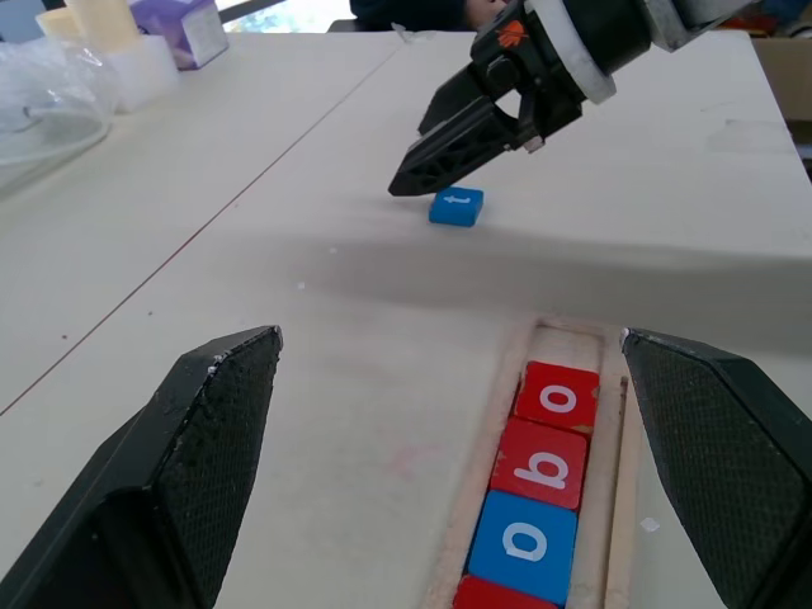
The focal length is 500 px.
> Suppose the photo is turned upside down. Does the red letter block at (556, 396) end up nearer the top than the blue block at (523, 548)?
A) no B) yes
A
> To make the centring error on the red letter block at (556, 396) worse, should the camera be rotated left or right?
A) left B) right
A
